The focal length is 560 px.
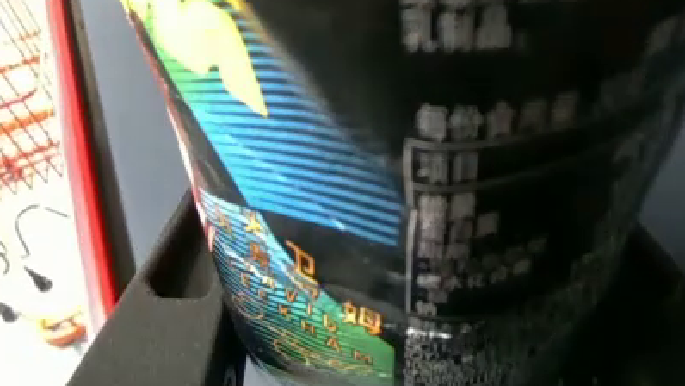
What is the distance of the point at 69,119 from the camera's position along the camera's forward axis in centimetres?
24.5

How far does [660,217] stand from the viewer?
0.640ft

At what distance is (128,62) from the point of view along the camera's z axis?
0.853ft

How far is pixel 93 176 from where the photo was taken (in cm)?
22.7

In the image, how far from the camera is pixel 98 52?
26.7 cm

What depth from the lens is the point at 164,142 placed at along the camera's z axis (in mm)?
232

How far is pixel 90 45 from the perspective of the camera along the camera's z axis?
0.887 ft

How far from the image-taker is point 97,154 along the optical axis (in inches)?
9.18
